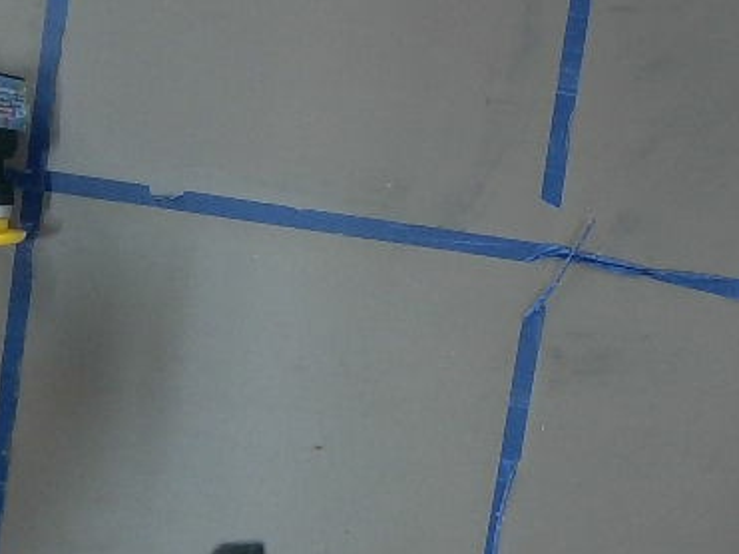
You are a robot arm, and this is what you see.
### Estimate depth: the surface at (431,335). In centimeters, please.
Roughly 44.3 cm.

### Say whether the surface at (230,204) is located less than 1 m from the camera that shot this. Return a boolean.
true

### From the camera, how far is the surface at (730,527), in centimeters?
That's 43.7 cm.

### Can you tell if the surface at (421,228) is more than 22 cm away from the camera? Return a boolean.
true

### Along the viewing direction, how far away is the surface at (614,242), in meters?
It's about 0.428 m away.

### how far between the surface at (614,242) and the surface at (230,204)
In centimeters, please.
The distance is about 18.3 cm.

